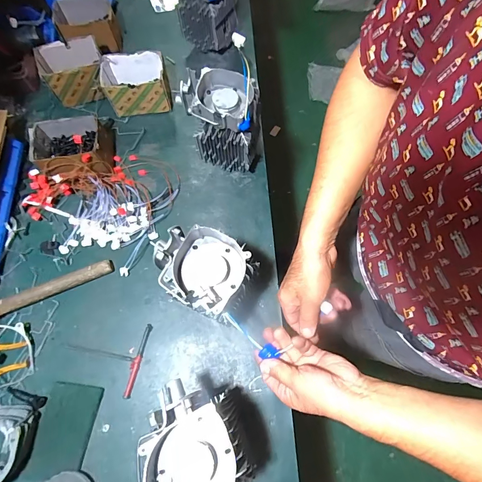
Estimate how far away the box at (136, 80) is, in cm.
79.0
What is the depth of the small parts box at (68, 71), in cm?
78.5
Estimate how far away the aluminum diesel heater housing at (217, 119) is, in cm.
69.2
